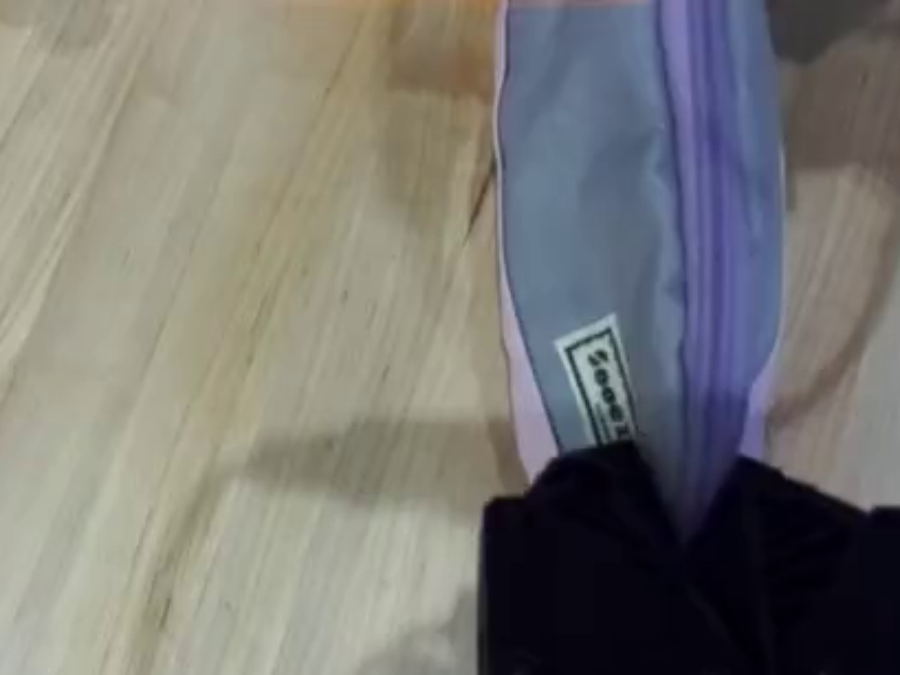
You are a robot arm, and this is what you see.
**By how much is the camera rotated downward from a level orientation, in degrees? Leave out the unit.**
75

